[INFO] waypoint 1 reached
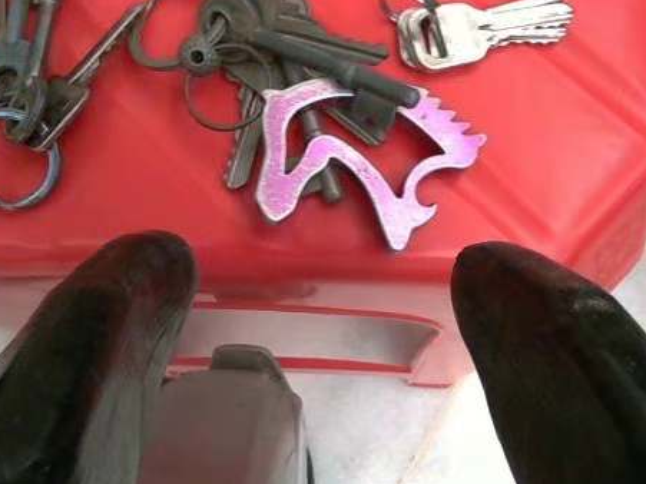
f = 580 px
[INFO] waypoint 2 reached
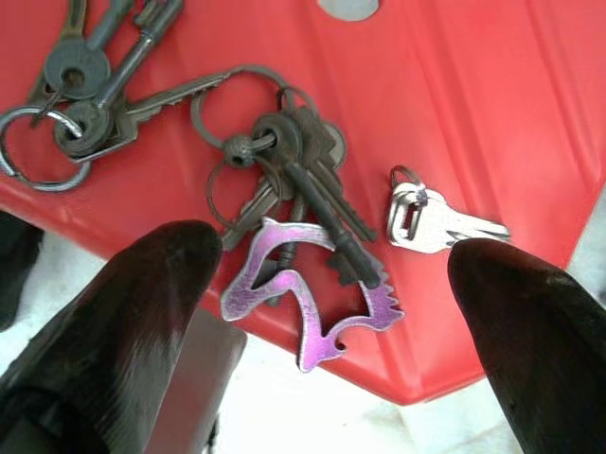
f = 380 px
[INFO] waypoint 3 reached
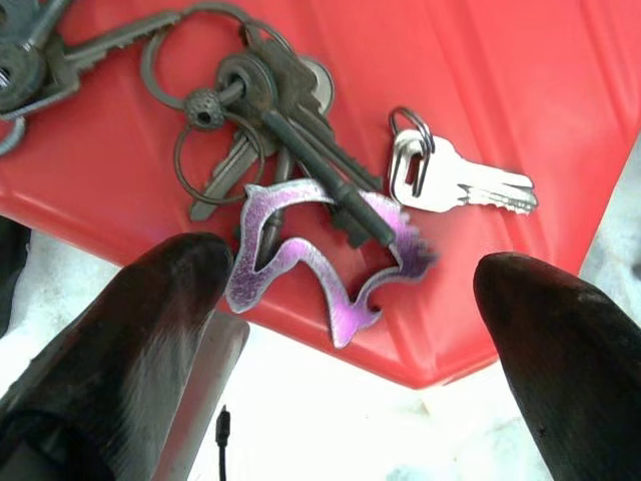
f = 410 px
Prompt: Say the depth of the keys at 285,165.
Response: 100 millimeters

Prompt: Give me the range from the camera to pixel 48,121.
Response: 95 millimeters

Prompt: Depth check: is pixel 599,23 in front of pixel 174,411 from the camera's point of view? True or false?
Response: false

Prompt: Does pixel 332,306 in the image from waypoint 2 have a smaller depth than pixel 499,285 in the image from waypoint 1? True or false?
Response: false

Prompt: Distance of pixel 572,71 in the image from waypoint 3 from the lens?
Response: 134 millimeters

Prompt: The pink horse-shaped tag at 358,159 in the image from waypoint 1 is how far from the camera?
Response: 146 millimeters

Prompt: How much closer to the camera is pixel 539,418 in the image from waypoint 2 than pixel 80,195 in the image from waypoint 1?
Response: 85 millimeters

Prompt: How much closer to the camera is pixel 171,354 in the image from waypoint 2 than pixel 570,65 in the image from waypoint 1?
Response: 84 millimeters

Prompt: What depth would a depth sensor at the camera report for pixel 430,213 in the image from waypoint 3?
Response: 117 millimeters

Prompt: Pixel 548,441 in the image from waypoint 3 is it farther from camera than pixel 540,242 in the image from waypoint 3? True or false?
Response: false

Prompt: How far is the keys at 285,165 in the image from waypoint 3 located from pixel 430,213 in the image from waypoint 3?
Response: 46 millimeters

